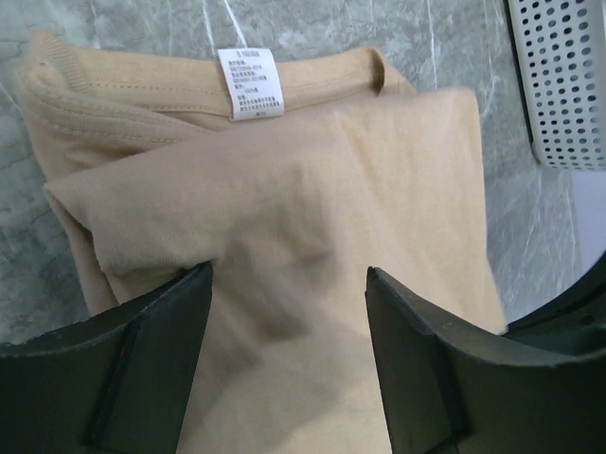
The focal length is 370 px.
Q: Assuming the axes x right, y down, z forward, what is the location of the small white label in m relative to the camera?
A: (-0.023, -0.072, 0.165)
